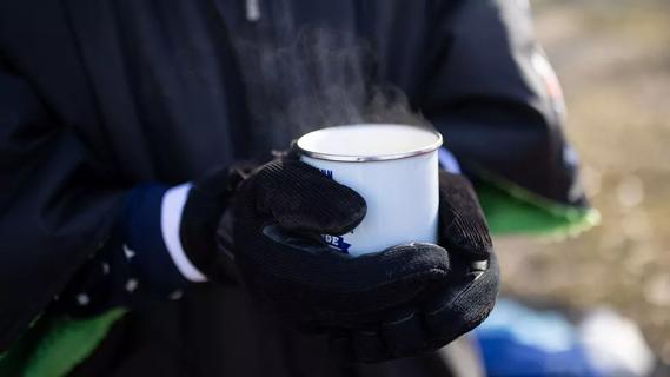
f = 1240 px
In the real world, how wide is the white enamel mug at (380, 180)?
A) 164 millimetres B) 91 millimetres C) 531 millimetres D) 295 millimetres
B
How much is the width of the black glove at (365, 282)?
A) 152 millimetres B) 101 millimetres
B
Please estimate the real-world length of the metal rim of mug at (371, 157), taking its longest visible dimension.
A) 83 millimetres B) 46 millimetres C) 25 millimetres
A
